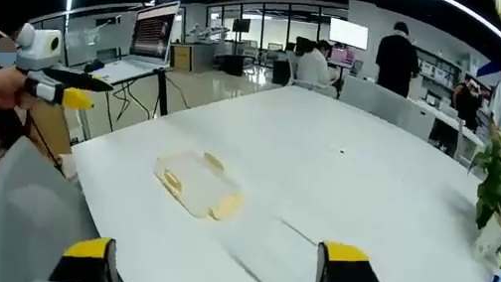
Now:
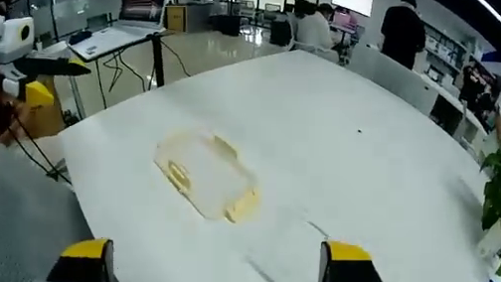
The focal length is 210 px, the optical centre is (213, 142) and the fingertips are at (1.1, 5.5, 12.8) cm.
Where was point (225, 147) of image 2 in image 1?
[213, 161]
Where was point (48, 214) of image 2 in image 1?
[56, 215]
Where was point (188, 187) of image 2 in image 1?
[180, 191]
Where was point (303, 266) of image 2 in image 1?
[280, 258]
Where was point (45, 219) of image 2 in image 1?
[53, 219]
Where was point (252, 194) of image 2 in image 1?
[235, 198]
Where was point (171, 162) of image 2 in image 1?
[166, 170]
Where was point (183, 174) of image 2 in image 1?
[176, 179]
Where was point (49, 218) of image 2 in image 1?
[57, 219]
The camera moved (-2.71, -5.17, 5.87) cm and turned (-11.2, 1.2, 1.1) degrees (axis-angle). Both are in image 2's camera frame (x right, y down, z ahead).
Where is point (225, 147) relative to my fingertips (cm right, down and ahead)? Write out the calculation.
Match in image 1: (213, 161)
Lens distortion: small
With the camera's turn undone = (213, 161) rotated by (11.2, -1.2, -1.1) degrees = (209, 120)
Parallax in y = 120 - 147 = -27 px
Pixels from centre = 120 - 142 = -22 px
Depth = (focal length × move down - pixels from centre × move ahead) / parallax = (210 × (-5.17) - (-22) × 5.87) / (-27) = (-1085.7 - (-129.14)) / (-27) = -956.56 / (-27) = 35.4 cm
Right of the camera = (x - centre x) × depth / focal length = (225 - 213) × 35.4 / 210 = 2.0 cm
Down from the camera = (y - centre y) × depth / focal length = (147 - 142) × 35.4 / 210 = 0.8 cm
From the fingertips = (right, down, depth) - fingertips = (2.0, 0.8, 35.4) - (1.1, 5.5, 12.8) = (0.9, -4.7, 22.6) cm
If I closed now, would that point be between the fingertips? no
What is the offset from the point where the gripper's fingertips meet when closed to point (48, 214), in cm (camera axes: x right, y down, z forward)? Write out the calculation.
Match in image 1: (56, 215)
Lens distortion: too large to triangulate
Estimated depth ≈ 20.4 cm
Right of the camera ≈ -22.4 cm
Down from the camera ≈ 9.8 cm
From the fingertips = (right, down, depth) - fingertips = (-22.4, 9.8, 20.4) - (1.1, 5.5, 12.8) = (-23.5, 4.3, 7.6) cm
If I closed now, would that point be between the fingertips? no
